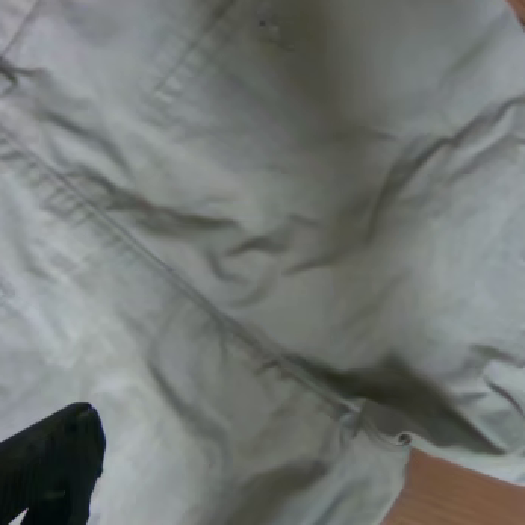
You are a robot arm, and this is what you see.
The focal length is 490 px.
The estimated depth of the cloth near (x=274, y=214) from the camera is 29.8 centimetres.
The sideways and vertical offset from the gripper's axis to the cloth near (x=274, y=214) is 3.5 centimetres to the left and 3.8 centimetres down.
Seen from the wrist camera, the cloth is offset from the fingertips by 3.5 centimetres to the left.
